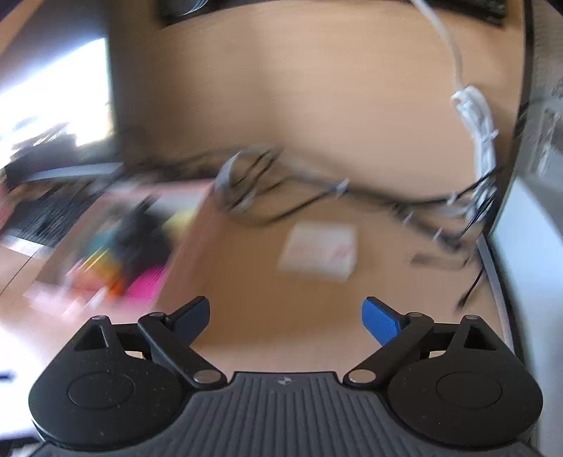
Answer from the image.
what depth is the point at (489, 320) at
Measure in mm. Answer in a sentence. -> The depth of the point at (489, 320) is 200 mm.
Let me know the depth of the point at (326, 251). Measure in mm. Answer in a sentence. -> The z-distance from the camera to the point at (326, 251) is 285 mm.
I want to know how far the point at (227, 302) is from the camera. Measure in mm. Answer in a sentence. -> In this image, the depth of the point at (227, 302) is roughly 249 mm.
How far off is the point at (479, 107) from whoever took this picture? Measure in mm. Answer in a sentence. -> The distance between the lens and the point at (479, 107) is 218 mm.
What depth would a depth sensor at the camera report for the point at (311, 112)? Measure in mm. Answer in a sentence. -> The camera is separated from the point at (311, 112) by 325 mm.
distance camera the point at (468, 145)
Measure in mm. Answer in a sentence. -> The point at (468, 145) appears at a camera distance of 275 mm.
Depth estimate for the point at (384, 52), please. Measure in mm. Answer in a sentence. -> In camera coordinates, the point at (384, 52) has a depth of 245 mm.
